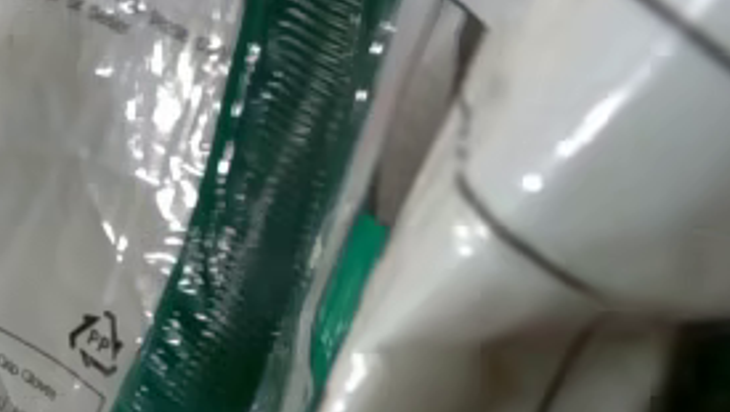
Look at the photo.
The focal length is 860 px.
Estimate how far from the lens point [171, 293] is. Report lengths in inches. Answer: 3.9 inches
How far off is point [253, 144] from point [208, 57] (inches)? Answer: 0.5 inches
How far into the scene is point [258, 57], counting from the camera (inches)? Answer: 3.5 inches
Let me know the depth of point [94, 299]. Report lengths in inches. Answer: 4.1 inches
